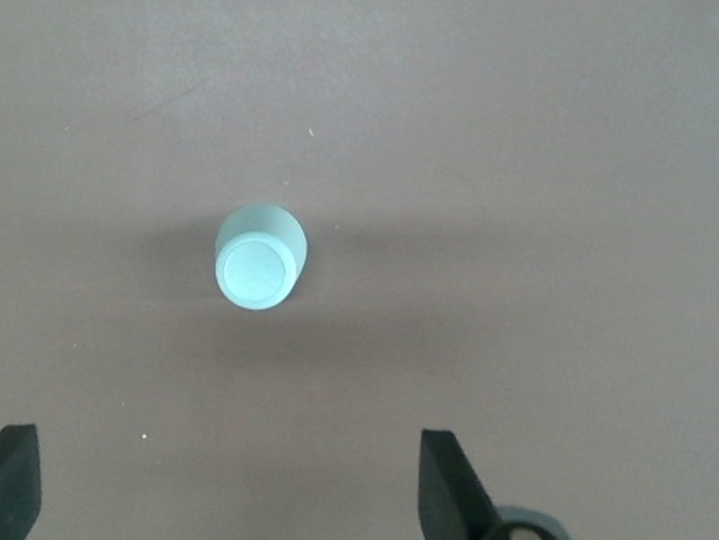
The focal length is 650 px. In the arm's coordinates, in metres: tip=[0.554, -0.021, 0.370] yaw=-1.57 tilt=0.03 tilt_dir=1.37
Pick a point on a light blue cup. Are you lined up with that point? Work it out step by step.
Light blue cup: pixel (261, 246)
Where the gripper would land: (271, 248)
Gap right in the picture ≈ -0.007 m
Gap up in the picture ≈ 0.002 m
Picture right, in the arm's axes = (cos(yaw), sin(yaw)) = (cos(-1.57), sin(-1.57)) = (0.001, -1.000)
Picture up, in the arm's axes = (-sin(yaw), cos(yaw)) = (1.000, 0.001)
Move = gap right × picture right + gap up × picture up = -0.007 × (0.001, -1.000) + 0.002 × (1.000, 0.001) = (0.002, 0.007) m
Goal = tip + move = (0.554, -0.021) + (0.002, 0.007) = (0.556, -0.014) m
Length of the move = √(0.002² + 0.007²) = 0.007 m
Lined up (within 0.02 m)? 0.007 < 0.02, so yes
